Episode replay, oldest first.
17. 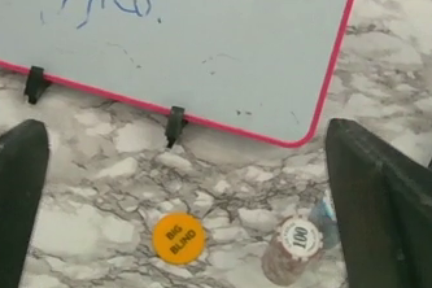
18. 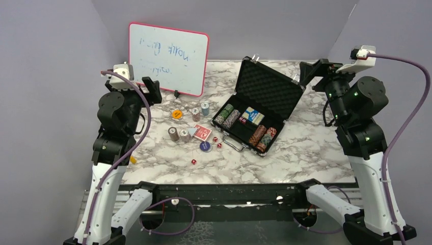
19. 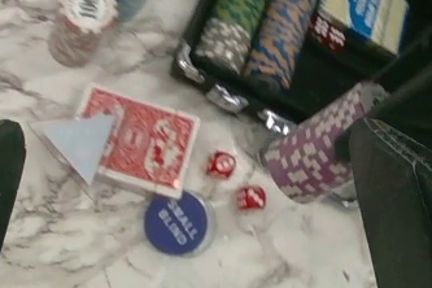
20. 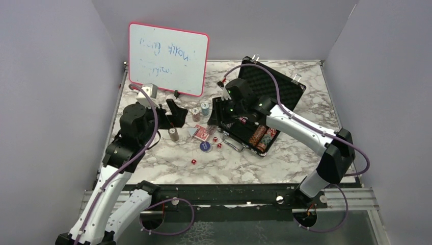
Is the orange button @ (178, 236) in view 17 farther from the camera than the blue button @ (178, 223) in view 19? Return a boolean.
True
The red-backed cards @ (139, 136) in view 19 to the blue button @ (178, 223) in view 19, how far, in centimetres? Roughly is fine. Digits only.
7
